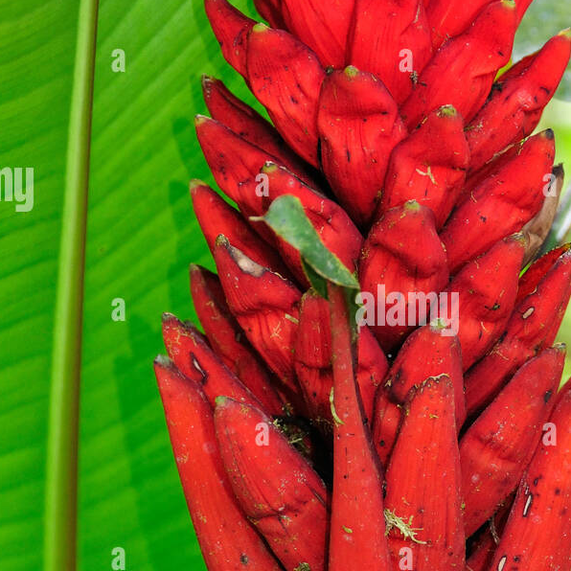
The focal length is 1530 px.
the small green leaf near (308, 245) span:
3 cm
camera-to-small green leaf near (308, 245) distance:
41 cm
